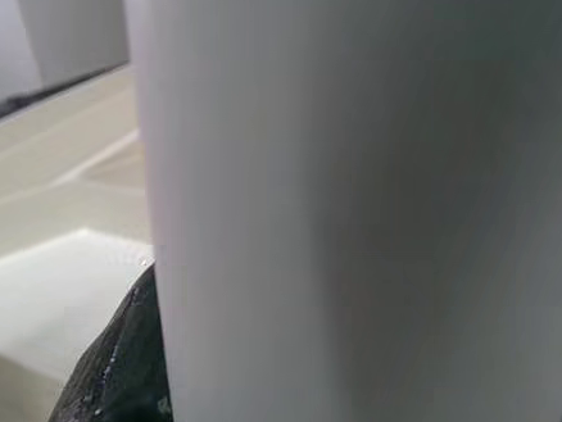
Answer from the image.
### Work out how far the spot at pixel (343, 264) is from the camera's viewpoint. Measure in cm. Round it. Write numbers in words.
six centimetres

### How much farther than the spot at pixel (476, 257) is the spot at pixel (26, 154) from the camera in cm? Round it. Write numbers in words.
twenty-nine centimetres

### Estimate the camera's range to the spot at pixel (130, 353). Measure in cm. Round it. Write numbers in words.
six centimetres

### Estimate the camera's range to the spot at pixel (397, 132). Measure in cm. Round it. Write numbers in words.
five centimetres

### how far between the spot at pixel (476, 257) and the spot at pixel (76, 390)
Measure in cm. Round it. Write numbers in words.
five centimetres

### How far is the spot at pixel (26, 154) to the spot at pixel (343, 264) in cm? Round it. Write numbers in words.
thirty-five centimetres

